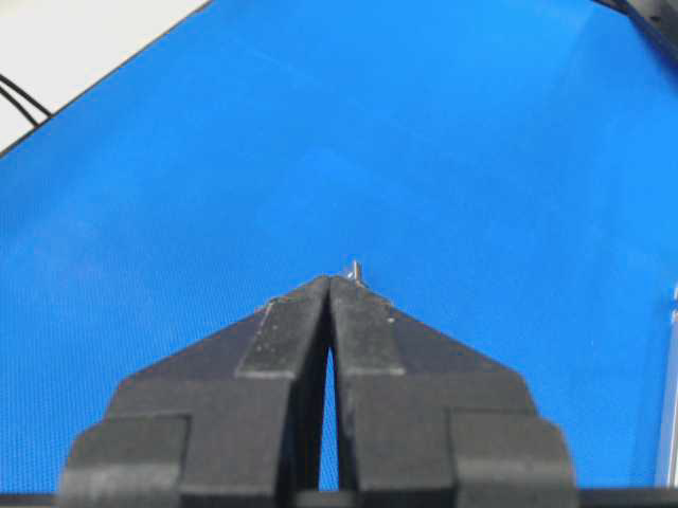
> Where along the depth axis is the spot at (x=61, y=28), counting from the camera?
approximately 0.387 m
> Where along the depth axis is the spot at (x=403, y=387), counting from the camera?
approximately 0.081 m
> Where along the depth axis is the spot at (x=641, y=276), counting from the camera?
approximately 0.343 m
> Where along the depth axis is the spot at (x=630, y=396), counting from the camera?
approximately 0.292 m
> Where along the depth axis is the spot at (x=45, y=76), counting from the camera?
approximately 0.357 m
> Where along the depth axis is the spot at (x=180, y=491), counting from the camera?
approximately 0.065 m
